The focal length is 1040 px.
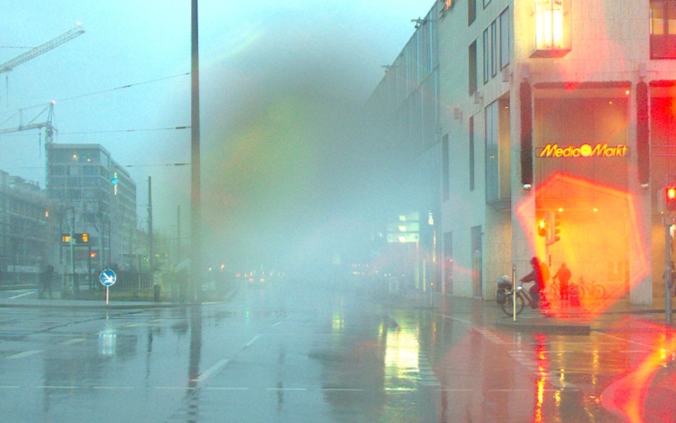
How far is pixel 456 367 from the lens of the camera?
5730cm

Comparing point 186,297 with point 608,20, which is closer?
point 608,20

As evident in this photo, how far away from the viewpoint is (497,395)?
55.9 metres

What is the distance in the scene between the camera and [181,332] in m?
44.1

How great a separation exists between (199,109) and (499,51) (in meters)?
14.2

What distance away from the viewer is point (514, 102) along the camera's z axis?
4608 centimetres

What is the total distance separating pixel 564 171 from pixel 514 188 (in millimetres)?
4204

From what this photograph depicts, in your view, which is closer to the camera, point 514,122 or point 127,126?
point 127,126

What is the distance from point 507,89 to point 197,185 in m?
14.6

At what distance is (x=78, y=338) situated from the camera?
127 feet

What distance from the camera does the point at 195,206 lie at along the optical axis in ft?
149

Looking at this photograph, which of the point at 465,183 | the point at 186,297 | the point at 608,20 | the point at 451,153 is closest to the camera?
the point at 608,20

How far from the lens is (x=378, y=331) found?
201 feet

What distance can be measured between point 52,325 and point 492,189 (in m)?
22.2

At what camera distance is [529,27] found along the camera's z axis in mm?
11200

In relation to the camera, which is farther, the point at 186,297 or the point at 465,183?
the point at 465,183

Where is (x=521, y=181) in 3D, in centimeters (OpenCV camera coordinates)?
(802, -123, 4549)

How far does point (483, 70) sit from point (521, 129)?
7.04 meters

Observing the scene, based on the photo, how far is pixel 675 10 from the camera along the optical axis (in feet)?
35.7

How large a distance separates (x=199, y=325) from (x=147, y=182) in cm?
835

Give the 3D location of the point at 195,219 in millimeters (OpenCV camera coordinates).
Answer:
(-6245, 351, 45472)

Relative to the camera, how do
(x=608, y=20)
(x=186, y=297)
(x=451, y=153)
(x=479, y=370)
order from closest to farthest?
(x=608, y=20) → (x=186, y=297) → (x=479, y=370) → (x=451, y=153)

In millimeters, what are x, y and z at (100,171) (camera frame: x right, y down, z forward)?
(-8957, -1442, 39072)
